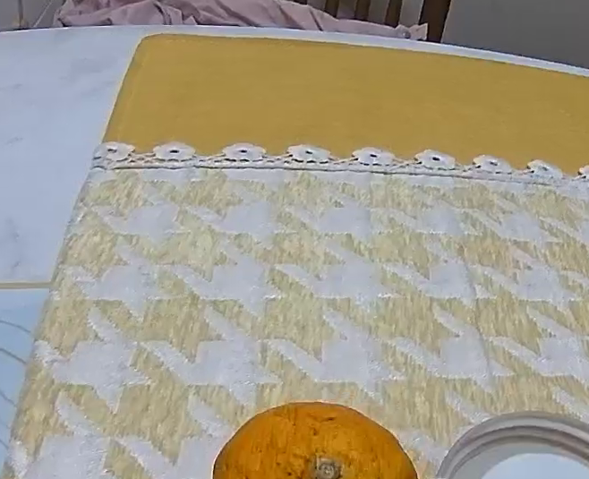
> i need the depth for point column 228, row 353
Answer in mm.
239 mm
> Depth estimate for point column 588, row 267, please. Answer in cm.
30.4 cm
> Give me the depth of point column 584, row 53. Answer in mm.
1261 mm
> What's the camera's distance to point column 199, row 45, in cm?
47.4 cm
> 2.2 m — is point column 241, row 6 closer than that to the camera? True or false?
True
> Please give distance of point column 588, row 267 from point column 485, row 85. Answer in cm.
20.7 cm
